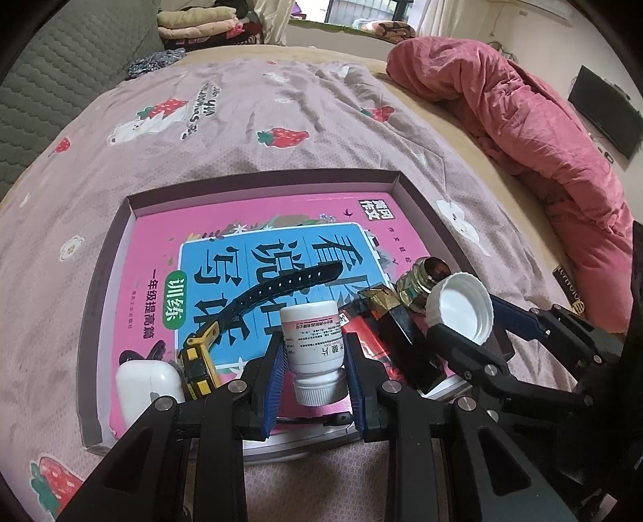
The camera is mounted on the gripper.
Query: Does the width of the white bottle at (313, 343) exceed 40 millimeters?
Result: no
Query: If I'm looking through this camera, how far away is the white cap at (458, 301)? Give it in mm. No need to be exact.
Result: 145
